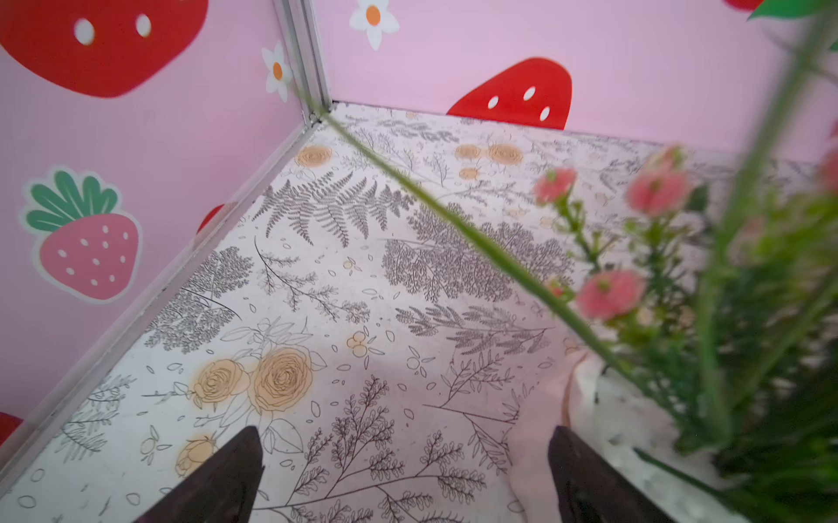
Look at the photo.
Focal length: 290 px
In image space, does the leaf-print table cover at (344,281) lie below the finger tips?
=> no
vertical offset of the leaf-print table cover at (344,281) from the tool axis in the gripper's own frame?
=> 2.2 centimeters down
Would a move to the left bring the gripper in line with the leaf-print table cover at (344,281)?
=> yes
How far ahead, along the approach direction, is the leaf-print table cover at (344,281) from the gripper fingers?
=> approximately 13.6 centimeters
